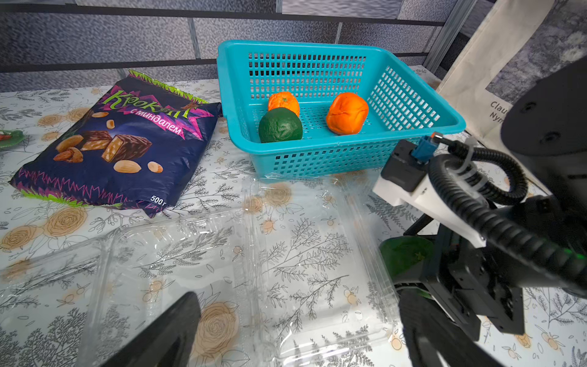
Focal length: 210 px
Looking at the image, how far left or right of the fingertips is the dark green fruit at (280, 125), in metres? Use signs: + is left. 0.024
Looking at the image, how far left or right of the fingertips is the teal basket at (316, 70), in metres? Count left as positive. -0.042
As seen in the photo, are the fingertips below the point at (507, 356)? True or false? False
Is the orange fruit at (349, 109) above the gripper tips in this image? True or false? True
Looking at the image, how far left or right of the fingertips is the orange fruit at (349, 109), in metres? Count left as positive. -0.092
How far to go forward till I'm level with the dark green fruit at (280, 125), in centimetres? 24.3
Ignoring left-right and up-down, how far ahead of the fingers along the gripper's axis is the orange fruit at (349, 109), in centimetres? 30.9
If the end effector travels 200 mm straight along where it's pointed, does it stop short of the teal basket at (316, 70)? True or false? True
